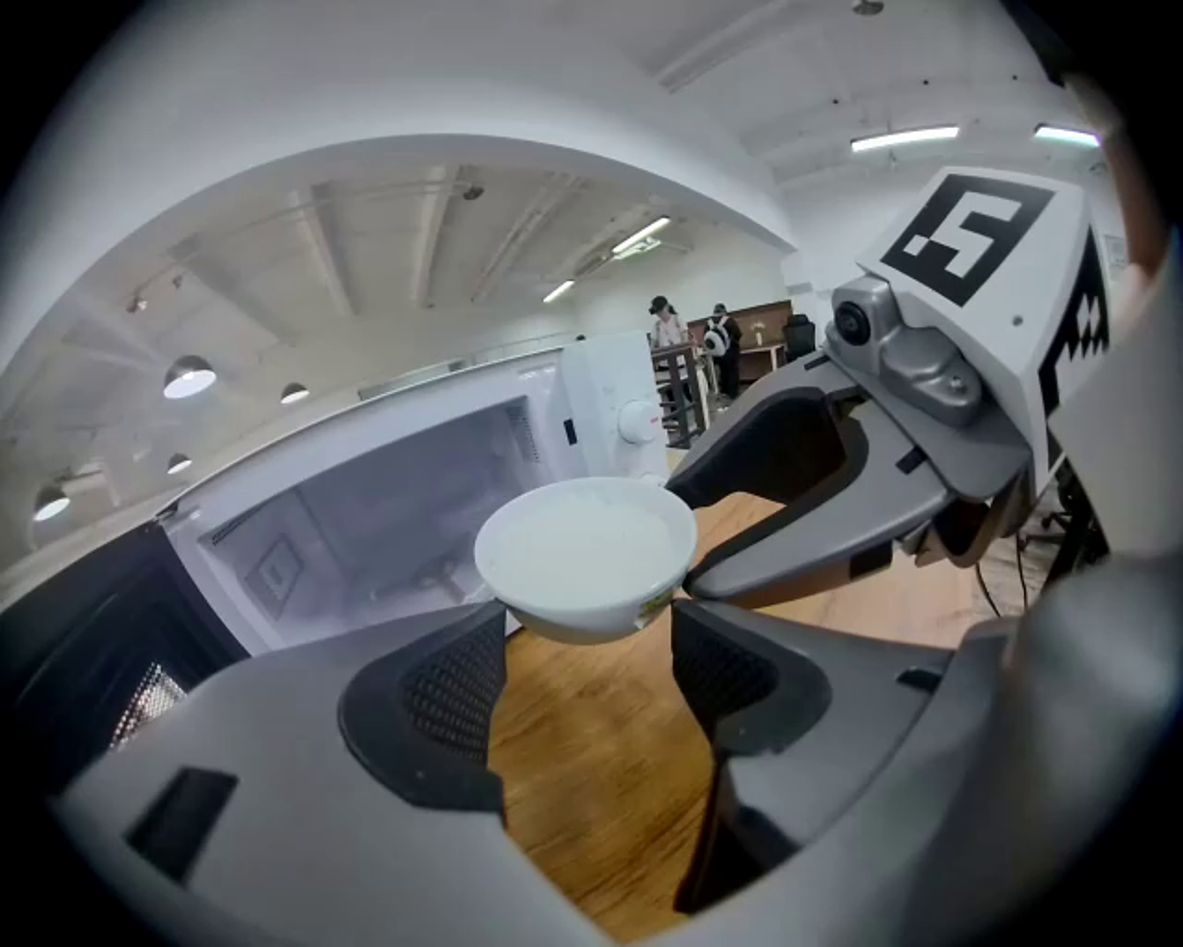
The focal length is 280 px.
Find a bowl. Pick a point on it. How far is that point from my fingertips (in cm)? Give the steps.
Where the fingertips would meet: at (608, 598), depth: about 11.0 cm
Bowl: at (588, 552), depth: about 10.7 cm
Ahead = object depth - fingertip depth = 10.7 - 11.0 = -0.3 cm
Right of the fingertips: about -0.8 cm
Down from the fingertips: about -2.1 cm
Total distance = sqrt(ahead^2 + right^2 + down^2) = sqrt((-0.3)^2 + (-0.8)^2 + (-2.1)^2) = 2.3 cm
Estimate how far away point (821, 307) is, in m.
2.862
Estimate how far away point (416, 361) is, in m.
4.285
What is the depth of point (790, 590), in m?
0.077
